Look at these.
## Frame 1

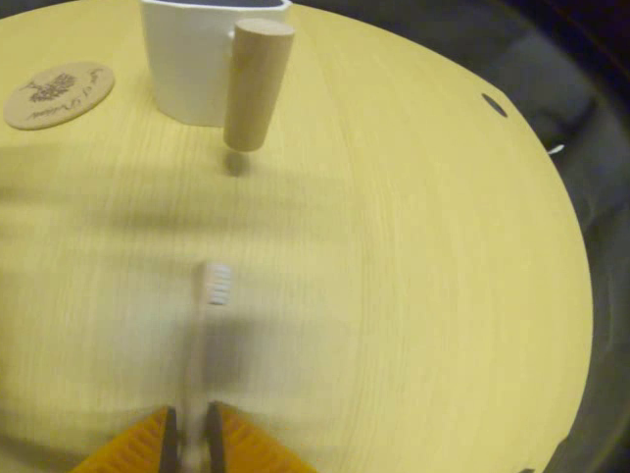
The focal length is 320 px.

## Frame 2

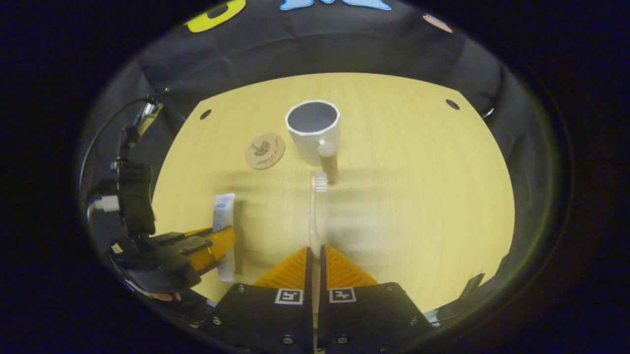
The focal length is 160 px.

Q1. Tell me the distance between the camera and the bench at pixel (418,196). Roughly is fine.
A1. 239 mm

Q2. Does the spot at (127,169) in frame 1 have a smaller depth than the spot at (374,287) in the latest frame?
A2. No

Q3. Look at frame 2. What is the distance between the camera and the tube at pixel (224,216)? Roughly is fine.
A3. 216 mm

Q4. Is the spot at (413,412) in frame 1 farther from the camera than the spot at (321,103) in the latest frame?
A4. No

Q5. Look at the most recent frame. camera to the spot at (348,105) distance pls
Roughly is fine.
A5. 362 mm

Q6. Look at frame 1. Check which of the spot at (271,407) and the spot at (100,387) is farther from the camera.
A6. The spot at (271,407)

